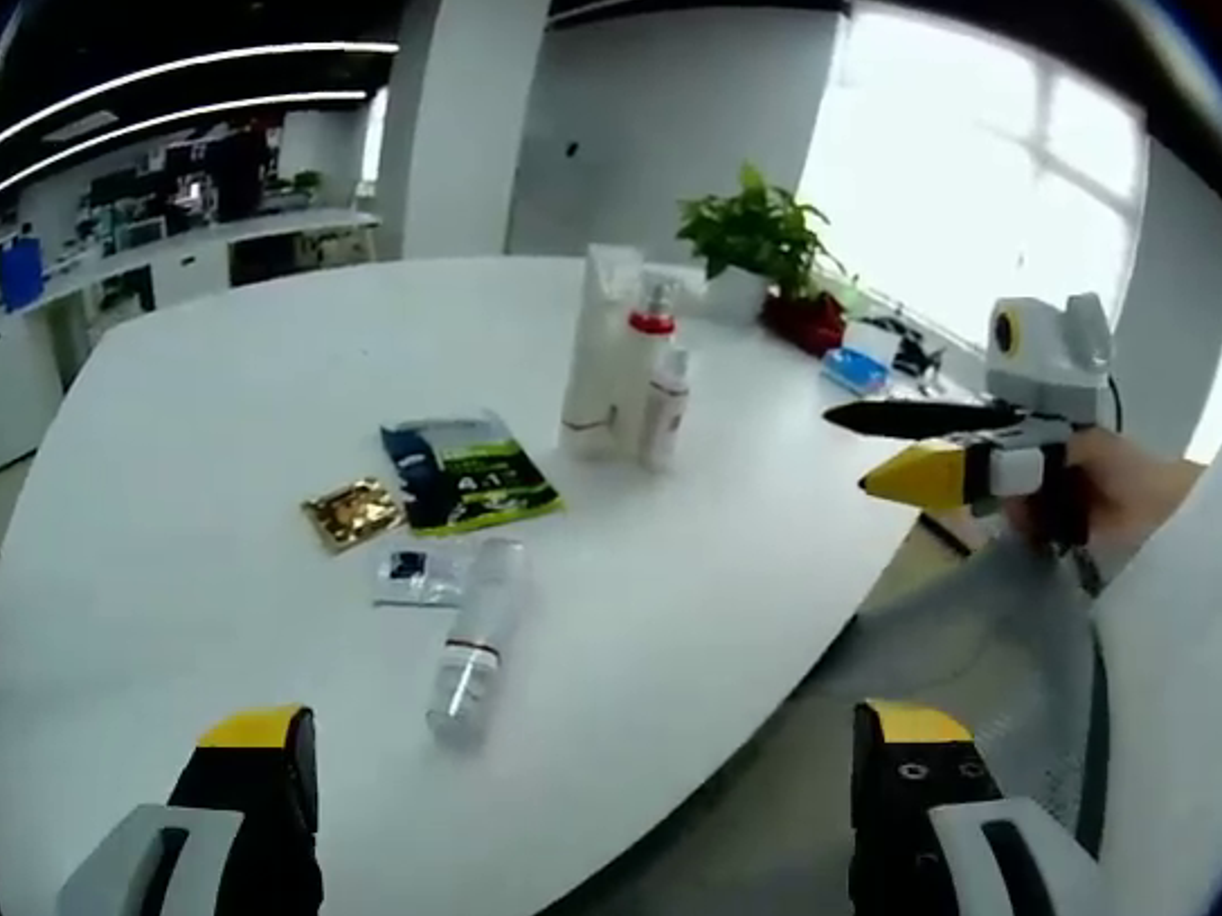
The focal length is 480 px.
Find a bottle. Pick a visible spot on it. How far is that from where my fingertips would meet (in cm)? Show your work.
Where the fingertips would meet: at (560, 693), depth ≈ 12.4 cm
Bottle: at (482, 631), depth ≈ 23.4 cm
Ahead = object depth - fingertip depth = 23.4 - 12.4 = 11.0 cm
Right of the fingertips ≈ -4.2 cm
Down from the fingertips ≈ 1.1 cm
Total distance = √(ahead² + right² + down²) = √(11.0² + (-4.2)² + 1.1²) = 11.8 cm
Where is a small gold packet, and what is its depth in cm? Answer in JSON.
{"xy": [361, 507], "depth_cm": 32.8}
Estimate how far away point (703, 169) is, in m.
2.11
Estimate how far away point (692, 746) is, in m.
0.23
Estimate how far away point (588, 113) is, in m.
2.38
